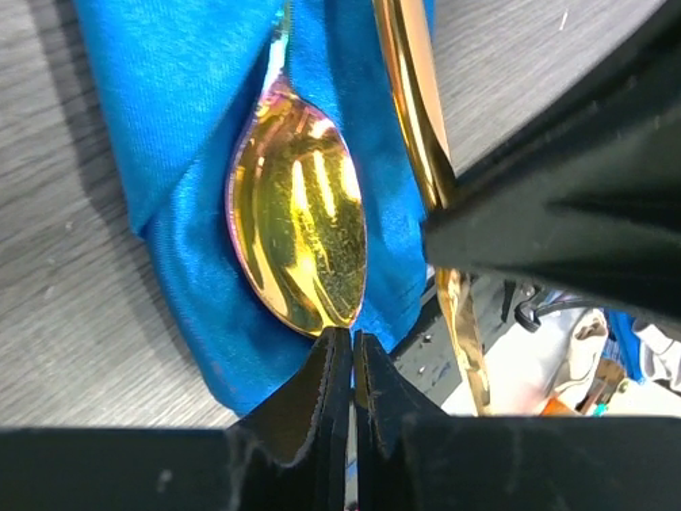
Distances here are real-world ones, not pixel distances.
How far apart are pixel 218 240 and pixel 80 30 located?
4.9 centimetres

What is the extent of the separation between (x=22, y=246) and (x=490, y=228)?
0.102 metres

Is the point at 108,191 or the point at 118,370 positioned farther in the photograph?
the point at 118,370

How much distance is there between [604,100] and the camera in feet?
0.356

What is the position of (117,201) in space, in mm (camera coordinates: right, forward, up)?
(-47, 114, 11)

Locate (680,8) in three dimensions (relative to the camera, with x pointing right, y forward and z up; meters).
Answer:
(0.070, 0.107, 0.050)

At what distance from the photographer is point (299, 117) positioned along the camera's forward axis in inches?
4.94

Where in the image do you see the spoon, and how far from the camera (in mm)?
(299, 227), 129 mm

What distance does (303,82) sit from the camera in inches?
4.94

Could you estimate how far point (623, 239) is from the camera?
0.397 feet

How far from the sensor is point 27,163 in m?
0.097

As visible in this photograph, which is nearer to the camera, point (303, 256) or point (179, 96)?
point (179, 96)

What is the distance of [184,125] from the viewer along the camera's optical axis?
97 millimetres

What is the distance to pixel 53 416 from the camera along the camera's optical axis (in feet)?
0.416

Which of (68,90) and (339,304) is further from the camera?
(339,304)

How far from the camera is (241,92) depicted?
0.113 metres

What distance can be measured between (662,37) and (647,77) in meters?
0.016
